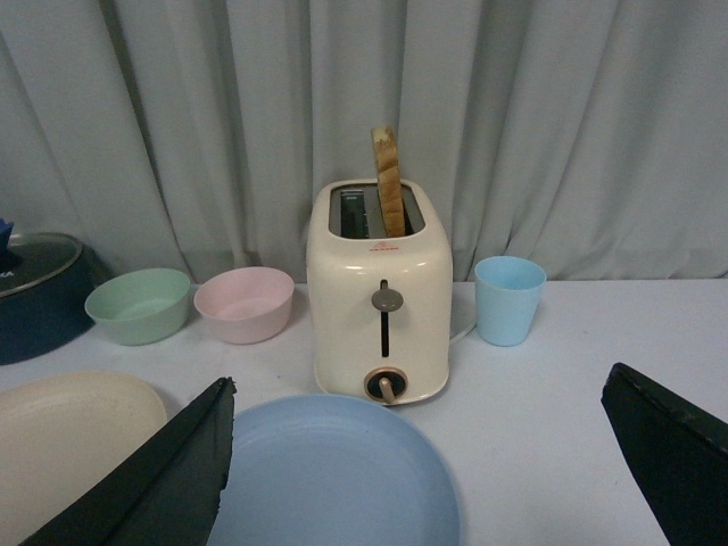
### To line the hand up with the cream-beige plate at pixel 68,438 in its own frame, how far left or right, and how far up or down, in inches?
10.9 in to the left and 10.2 in down

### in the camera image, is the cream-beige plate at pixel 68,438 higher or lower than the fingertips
lower

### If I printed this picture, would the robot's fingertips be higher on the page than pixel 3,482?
yes

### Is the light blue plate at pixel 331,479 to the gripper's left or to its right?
left

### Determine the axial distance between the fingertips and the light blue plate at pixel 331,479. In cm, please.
16.0 cm

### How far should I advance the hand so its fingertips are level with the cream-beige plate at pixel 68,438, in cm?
20.2 cm

